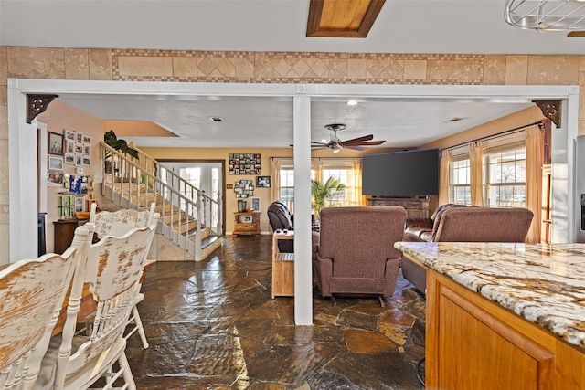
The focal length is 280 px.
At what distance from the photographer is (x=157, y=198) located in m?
5.39

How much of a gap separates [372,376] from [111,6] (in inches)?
115

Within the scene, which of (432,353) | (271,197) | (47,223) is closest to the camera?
(432,353)

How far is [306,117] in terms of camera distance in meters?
2.42

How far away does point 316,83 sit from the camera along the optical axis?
2.42 metres

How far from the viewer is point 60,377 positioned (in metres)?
1.01

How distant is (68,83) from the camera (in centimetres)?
230

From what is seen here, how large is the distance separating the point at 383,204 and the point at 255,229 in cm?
330

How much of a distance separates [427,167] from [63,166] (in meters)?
6.36

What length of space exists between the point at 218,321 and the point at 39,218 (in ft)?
7.23

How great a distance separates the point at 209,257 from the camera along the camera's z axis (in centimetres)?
495

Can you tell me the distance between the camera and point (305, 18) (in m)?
1.95

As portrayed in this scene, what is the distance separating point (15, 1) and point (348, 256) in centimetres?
314

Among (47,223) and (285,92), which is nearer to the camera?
(285,92)

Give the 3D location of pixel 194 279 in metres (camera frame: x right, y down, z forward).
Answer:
(-1.29, 1.11, 3.70)

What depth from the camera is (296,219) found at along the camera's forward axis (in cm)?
245

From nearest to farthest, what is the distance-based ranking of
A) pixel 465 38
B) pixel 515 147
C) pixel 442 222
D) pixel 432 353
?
pixel 432 353, pixel 465 38, pixel 442 222, pixel 515 147

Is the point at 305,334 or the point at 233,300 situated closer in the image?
the point at 305,334

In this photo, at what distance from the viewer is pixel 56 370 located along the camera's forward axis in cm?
102

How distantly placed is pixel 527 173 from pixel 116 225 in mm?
4880

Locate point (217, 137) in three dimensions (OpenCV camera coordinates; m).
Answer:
(-1.59, -1.21, 5.94)

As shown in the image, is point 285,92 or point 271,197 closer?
point 285,92

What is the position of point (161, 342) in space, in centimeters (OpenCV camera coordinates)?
(-102, 116, 220)
